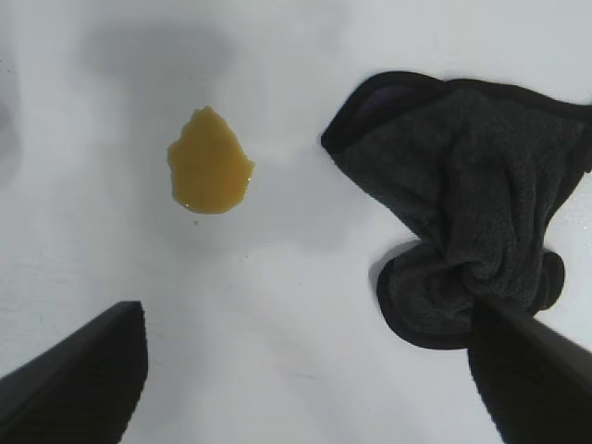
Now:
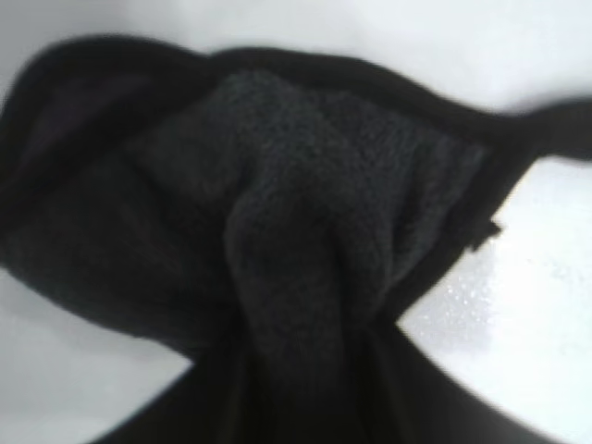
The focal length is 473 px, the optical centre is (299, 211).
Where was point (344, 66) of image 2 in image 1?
[510, 91]
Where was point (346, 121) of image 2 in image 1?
[509, 115]
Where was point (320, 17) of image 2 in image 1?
[502, 70]
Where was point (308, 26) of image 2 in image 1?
[496, 74]
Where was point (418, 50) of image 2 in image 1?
[547, 86]
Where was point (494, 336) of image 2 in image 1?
[576, 230]
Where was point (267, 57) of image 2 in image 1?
[475, 86]
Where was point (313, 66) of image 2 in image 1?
[496, 91]
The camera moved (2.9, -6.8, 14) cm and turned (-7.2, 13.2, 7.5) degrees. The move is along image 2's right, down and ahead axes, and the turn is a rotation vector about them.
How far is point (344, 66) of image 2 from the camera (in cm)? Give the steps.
Same point in image 1: (510, 91)
Lens distortion: small
Corrected for the turn = (510, 91) rotated by (7.2, -13.2, -7.5) degrees = (375, 17)
Shift in y = 17 - 66 = -49 px
Pixels from centre = 17 - 211 = -194 px
Depth = (focal length · move down - pixels from centre · move ahead) / shift = (473 · (-6.8) - (-194) · 14) / (-49) = (-3216.4 - (-2716)) / (-49) = -500.4 / (-49) = 10.2 cm
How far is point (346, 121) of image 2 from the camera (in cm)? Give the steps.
Same point in image 1: (509, 115)
Lens distortion: small
Corrected for the turn = (509, 115) rotated by (7.2, -13.2, -7.5) degrees = (377, 41)
Shift in y = 41 - 121 = -80 px
Pixels from centre = 41 - 211 = -170 px
Depth = (focal length · move down - pixels from centre · move ahead) / shift = (473 · (-6.8) - (-170) · 14) / (-80) = (-3216.4 - (-2380)) / (-80) = -836.4 / (-80) = 10.5 cm
